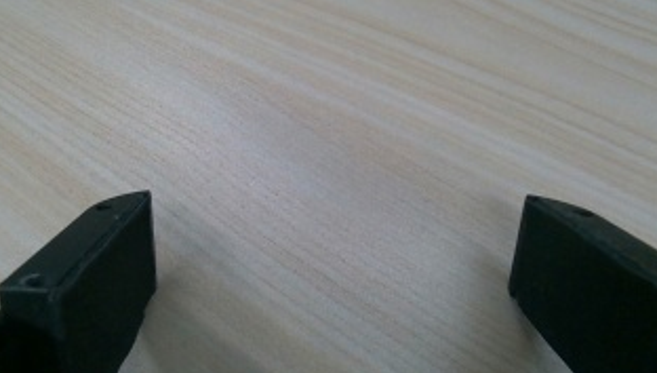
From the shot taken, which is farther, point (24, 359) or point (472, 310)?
point (472, 310)

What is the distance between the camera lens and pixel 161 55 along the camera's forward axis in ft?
0.44

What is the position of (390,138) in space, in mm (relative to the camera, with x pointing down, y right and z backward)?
(-13, 16, -125)

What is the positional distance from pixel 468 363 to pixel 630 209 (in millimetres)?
59

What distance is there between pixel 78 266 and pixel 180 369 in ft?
0.14

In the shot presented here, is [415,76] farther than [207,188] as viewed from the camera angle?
Yes

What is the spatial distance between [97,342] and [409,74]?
0.11 metres

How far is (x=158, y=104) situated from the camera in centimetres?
12.5

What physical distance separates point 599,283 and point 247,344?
0.218 ft

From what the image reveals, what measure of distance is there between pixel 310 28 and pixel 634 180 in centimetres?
9.9

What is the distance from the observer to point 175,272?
0.10 m

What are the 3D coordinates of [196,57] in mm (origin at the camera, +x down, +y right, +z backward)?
(-38, -39, -133)

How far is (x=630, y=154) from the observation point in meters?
0.13

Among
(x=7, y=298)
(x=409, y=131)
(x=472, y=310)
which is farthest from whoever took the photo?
(x=409, y=131)

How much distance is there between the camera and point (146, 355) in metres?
0.10

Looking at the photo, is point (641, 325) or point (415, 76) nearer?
point (641, 325)

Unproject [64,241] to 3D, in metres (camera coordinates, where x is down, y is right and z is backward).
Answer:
(0.008, -0.041, -0.067)

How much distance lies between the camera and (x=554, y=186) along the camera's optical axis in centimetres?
12.2

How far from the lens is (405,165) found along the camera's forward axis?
12.2 centimetres

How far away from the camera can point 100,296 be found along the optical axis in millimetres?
66

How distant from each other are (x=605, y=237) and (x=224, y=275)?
0.07 meters

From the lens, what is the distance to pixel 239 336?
3.87 inches

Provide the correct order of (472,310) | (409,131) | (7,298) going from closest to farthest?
(7,298)
(472,310)
(409,131)
